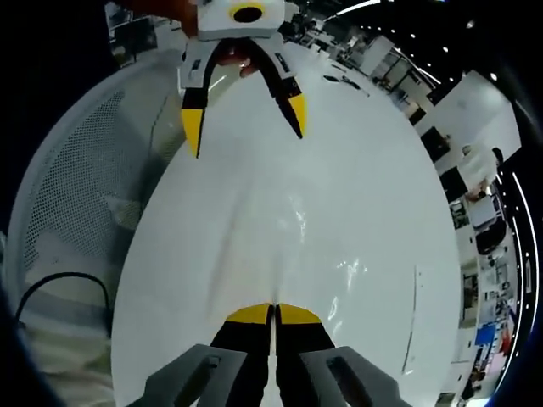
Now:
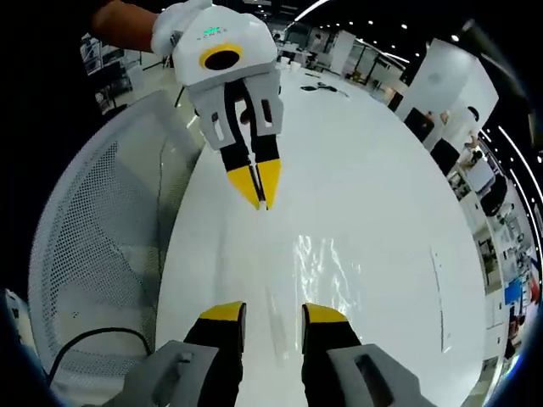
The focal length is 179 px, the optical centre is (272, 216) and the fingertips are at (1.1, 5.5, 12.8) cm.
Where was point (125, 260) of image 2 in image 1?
[105, 210]
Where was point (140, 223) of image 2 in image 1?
[128, 175]
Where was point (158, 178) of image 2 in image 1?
[153, 132]
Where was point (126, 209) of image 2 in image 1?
[116, 159]
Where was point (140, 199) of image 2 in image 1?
[131, 150]
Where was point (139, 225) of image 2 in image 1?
[127, 177]
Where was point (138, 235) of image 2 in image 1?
[123, 186]
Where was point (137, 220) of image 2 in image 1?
[124, 171]
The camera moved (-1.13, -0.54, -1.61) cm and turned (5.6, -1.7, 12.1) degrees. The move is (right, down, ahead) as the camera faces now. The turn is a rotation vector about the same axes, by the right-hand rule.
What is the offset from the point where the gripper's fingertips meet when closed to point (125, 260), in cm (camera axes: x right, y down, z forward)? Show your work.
Same point in image 1: (105, 210)
Lens distortion: too large to triangulate
Depth ≈ 17.0 cm
Right of the camera ≈ -19.1 cm
Down from the camera ≈ 5.8 cm
Offset = (right, down, depth) - fingertips = (-19.1, 5.8, 17.0) - (1.1, 5.5, 12.8) = (-20.2, 0.3, 4.2) cm
Would closing now pinch that exact spot? no
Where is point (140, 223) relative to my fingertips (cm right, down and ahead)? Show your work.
Same point in image 1: (128, 175)
Lens distortion: too large to triangulate
Depth ≈ 20.4 cm
Right of the camera ≈ -18.8 cm
Down from the camera ≈ 1.0 cm
Offset = (right, down, depth) - fingertips = (-18.8, 1.0, 20.4) - (1.1, 5.5, 12.8) = (-19.9, -4.5, 7.6) cm
Would closing now pinch that exact spot? no
